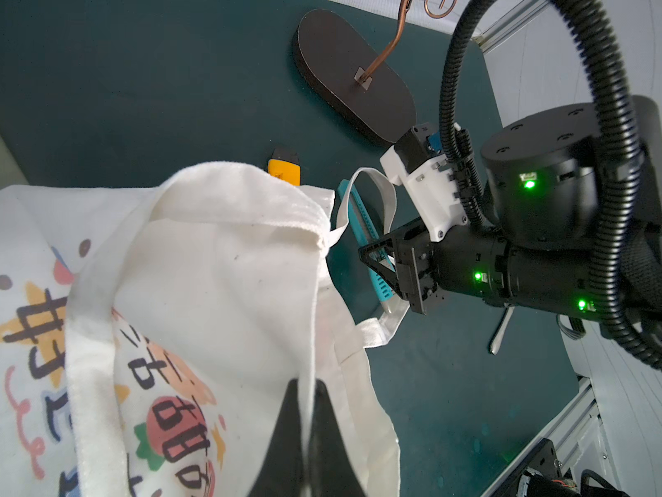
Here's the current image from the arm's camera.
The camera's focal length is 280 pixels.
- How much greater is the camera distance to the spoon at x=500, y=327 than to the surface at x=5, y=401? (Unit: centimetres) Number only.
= 34.9
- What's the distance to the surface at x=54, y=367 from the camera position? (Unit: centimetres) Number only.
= 17.2
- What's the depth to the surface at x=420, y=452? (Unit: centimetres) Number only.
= 37.7
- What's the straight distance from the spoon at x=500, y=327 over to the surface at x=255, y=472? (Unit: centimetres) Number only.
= 48.2
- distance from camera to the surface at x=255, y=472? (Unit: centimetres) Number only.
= 15.5
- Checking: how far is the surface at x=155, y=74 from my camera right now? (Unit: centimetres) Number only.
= 26.0
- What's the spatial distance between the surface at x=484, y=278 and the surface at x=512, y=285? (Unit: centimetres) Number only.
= 1.7
